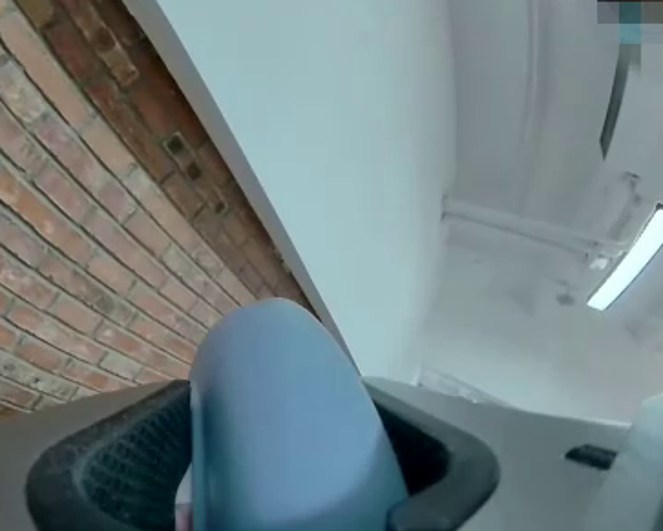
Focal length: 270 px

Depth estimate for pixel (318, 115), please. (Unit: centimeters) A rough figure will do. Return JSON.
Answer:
{"result_cm": 68}
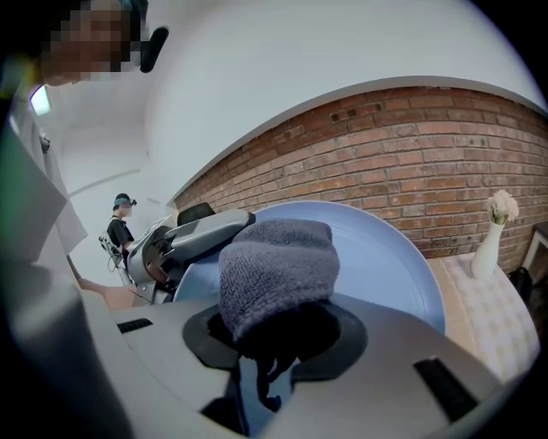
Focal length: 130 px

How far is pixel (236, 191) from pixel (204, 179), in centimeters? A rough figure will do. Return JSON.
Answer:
{"result_cm": 50}
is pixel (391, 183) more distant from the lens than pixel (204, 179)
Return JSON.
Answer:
{"result": false}
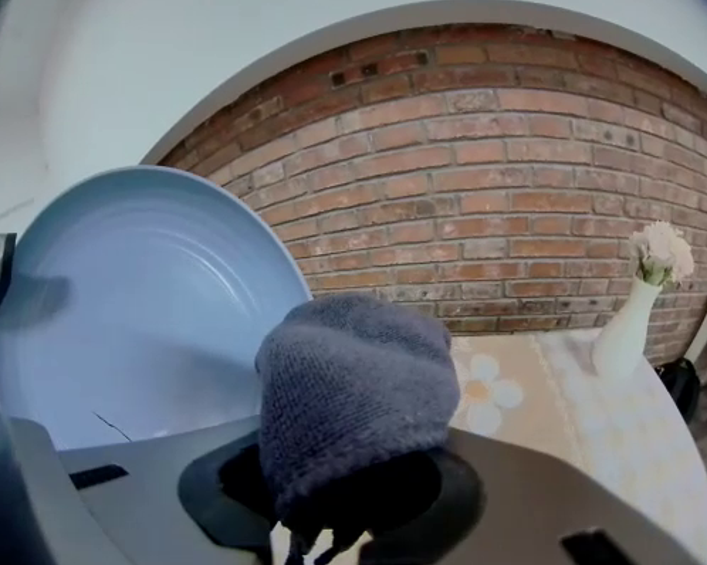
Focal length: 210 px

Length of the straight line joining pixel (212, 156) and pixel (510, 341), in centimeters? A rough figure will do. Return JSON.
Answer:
{"result_cm": 103}
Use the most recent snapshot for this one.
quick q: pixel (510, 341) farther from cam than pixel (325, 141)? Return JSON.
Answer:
{"result": false}
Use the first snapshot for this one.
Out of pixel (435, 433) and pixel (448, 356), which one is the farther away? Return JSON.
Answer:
{"result": "pixel (448, 356)"}
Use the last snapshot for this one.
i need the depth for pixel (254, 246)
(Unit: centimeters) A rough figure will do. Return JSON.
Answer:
{"result_cm": 13}
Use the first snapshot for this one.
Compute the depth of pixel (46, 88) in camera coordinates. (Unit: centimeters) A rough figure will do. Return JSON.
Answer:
{"result_cm": 25}
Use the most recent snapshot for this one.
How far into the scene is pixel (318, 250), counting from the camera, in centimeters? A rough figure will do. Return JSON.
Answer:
{"result_cm": 66}
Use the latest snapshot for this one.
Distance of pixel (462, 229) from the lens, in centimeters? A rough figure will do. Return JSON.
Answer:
{"result_cm": 53}
